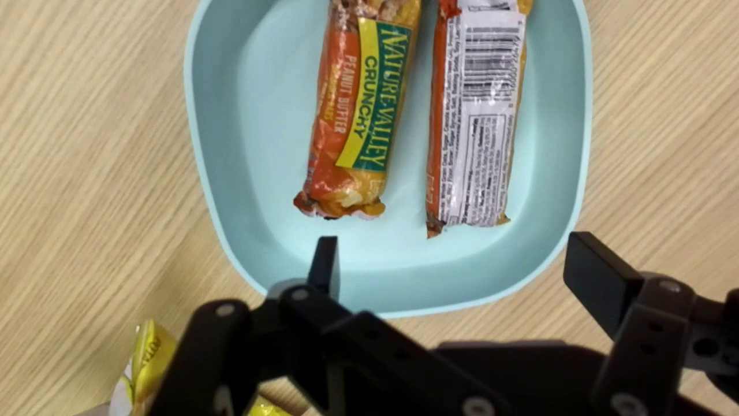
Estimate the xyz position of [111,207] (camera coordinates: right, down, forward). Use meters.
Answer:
(-0.147, 0.002, 0.237)

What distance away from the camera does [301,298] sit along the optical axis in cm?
10.9

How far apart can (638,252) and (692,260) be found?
34 mm

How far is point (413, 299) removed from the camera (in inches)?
9.15

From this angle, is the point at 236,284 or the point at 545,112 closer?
the point at 545,112

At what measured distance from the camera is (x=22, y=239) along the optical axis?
0.241 meters

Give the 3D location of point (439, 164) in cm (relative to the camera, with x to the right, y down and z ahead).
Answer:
(3.2, -1.9, 20.2)

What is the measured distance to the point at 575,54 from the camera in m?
0.194

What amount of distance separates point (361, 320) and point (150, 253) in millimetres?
199

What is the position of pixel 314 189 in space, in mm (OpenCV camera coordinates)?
(-28, -6, 201)

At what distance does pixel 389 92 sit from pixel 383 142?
2.3 centimetres

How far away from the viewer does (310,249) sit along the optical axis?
9.68 inches

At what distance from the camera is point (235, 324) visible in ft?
0.328

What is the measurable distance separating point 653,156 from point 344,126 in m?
0.175

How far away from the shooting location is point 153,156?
9.02 inches

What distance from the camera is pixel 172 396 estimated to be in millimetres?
79

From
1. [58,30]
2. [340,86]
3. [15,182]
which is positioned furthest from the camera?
[15,182]

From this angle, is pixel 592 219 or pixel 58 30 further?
pixel 592 219

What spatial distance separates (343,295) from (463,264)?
2.83 inches

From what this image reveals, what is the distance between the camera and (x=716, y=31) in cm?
21.7

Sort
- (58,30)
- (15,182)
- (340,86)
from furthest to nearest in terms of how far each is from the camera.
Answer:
(15,182)
(58,30)
(340,86)

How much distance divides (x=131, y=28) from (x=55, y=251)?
0.445ft
